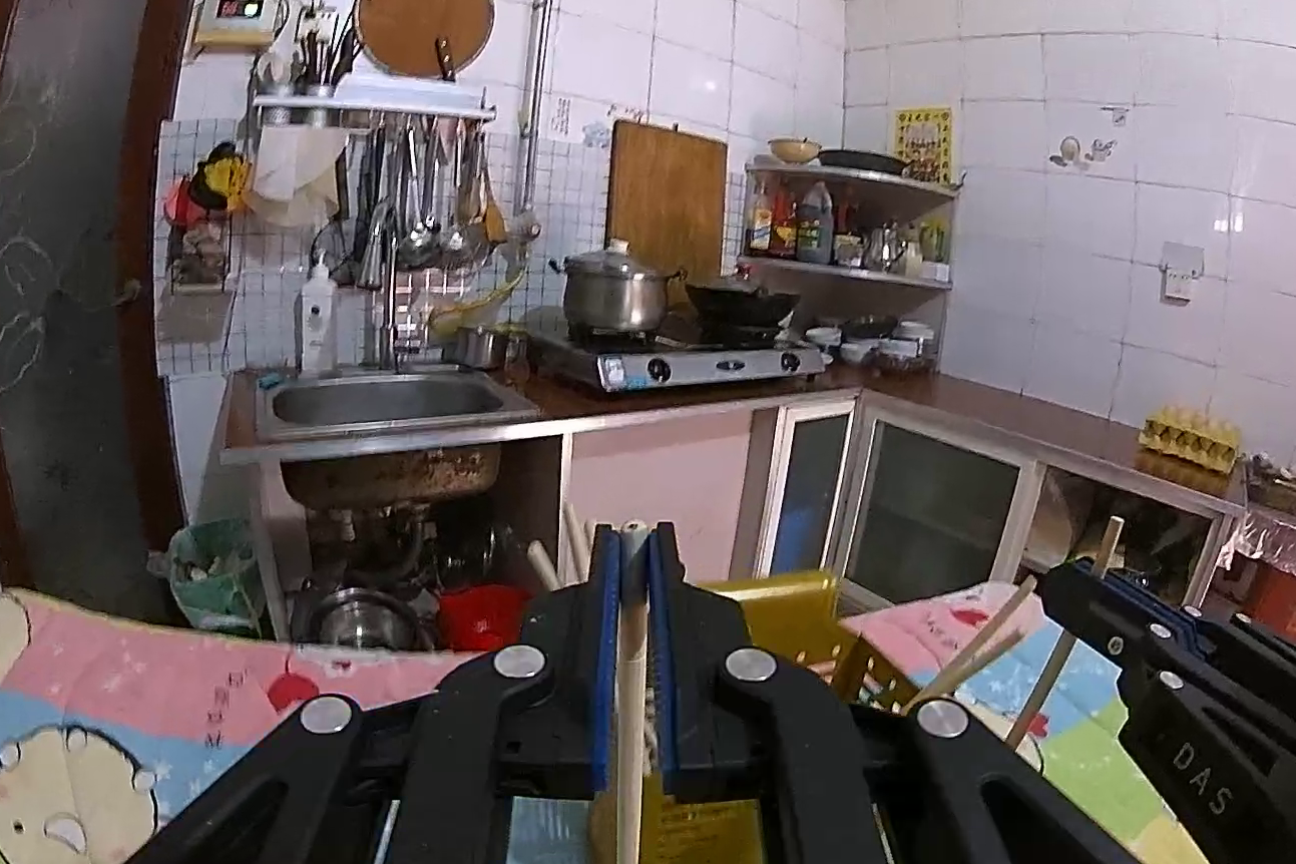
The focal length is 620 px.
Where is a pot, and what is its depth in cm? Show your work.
Pixel: (618, 296)
Endpoints: (566, 282), (665, 295)
Span in pixels = sqrt((665 - 566)^2 + (295 - 282)^2) = 100 px
Physical span ≈ 22.8 cm
Distance from the camera = focal length * physical span / span in pixels = 620 * 22.8 / 100 = 141.4 cm
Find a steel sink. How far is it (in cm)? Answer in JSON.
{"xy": [388, 401], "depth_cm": 114.5}
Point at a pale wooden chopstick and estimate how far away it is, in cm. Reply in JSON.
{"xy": [628, 807], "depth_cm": 13.2}
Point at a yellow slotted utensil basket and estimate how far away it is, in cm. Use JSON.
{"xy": [769, 598], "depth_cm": 29.0}
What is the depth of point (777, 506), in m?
1.56
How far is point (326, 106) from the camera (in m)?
1.16
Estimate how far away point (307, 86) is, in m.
1.13
